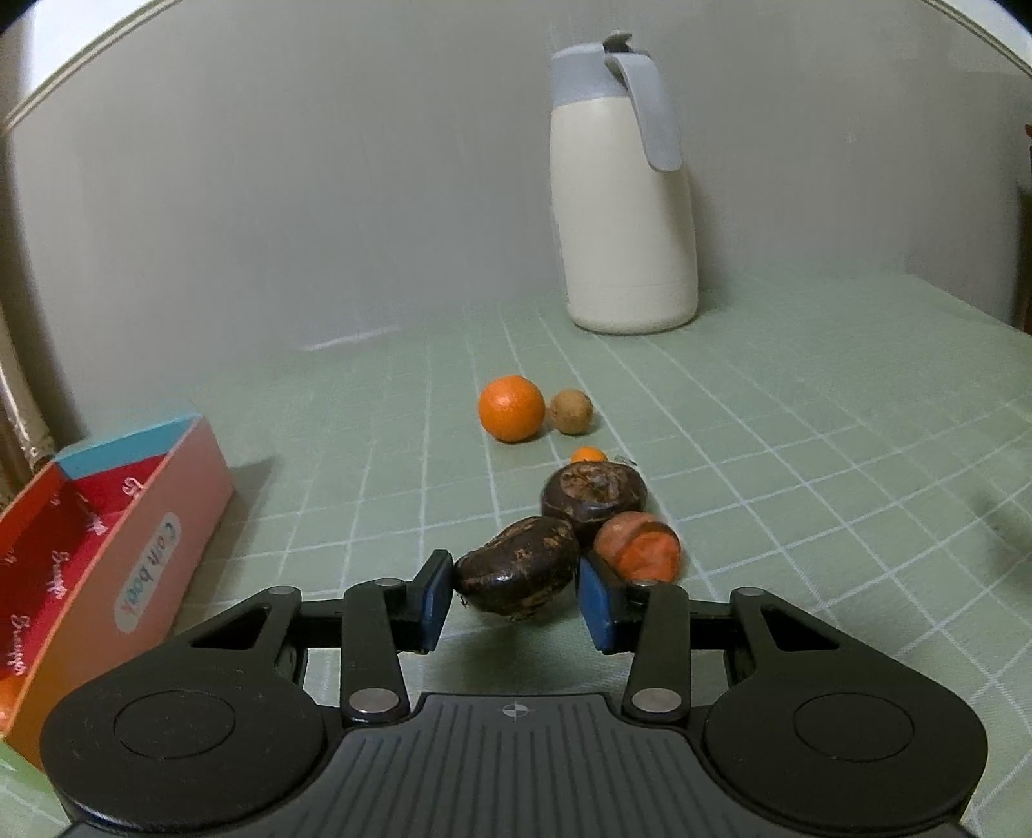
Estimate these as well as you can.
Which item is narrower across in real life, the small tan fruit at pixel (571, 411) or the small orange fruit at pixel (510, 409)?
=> small tan fruit
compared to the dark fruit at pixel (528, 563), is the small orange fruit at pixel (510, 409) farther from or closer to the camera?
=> farther
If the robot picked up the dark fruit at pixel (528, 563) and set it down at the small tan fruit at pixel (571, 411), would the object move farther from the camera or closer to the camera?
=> farther
